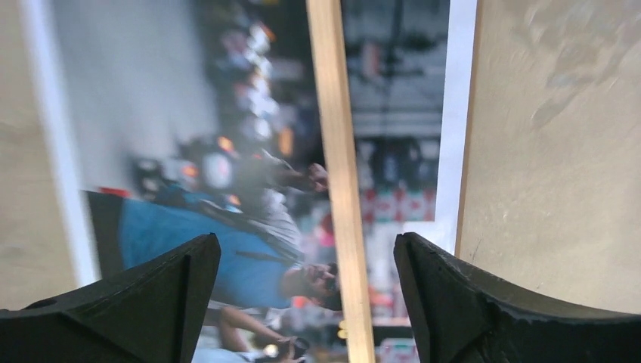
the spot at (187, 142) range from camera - 0.234 meters
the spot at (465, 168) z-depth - 0.233 meters
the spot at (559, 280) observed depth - 0.253 meters
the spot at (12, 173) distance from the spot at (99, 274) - 0.100 meters
